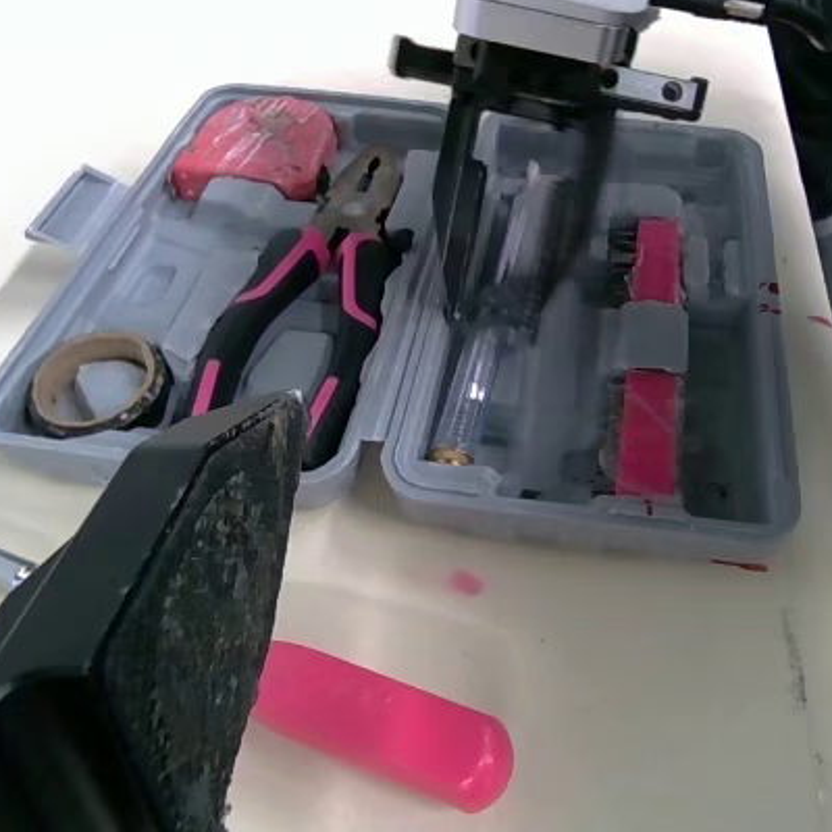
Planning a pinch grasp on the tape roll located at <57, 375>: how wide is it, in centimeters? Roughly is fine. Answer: 4 cm.
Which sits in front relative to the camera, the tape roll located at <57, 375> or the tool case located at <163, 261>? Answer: The tape roll.
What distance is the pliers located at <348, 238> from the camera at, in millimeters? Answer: 285 mm.
